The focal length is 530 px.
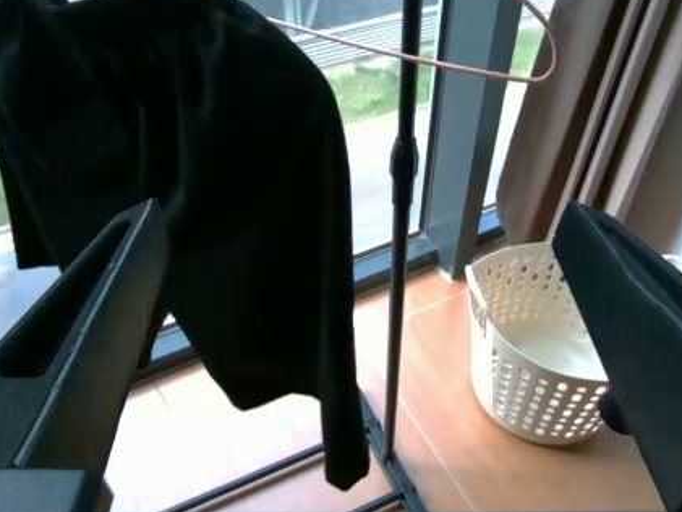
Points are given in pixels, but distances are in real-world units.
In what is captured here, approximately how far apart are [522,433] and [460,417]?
0.151 meters

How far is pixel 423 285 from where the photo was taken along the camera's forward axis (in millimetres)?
1611

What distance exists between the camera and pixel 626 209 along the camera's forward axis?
1.310m

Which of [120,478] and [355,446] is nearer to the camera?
[355,446]

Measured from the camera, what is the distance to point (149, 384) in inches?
55.36

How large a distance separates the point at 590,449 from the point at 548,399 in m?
0.277

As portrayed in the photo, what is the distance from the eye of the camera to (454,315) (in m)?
1.535

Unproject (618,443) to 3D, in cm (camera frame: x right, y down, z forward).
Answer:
(64.9, 43.9, 126.8)

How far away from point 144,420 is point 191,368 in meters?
0.180

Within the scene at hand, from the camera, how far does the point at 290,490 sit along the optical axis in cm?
120.6

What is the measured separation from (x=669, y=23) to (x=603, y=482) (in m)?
0.963

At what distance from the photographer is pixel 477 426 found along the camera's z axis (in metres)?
1.306

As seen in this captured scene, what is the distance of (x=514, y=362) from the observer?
42.10 inches

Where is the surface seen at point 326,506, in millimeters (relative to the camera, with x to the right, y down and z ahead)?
(-33, 550, 1176)

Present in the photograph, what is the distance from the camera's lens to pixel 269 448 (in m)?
1.284

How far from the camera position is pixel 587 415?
3.585 ft

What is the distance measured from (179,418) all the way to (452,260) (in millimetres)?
882

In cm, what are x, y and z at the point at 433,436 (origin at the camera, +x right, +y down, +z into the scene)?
(22.0, 43.2, 128.6)

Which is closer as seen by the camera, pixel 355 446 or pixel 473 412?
pixel 355 446

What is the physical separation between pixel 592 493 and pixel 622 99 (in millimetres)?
857

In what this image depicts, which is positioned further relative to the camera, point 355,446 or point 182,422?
point 182,422
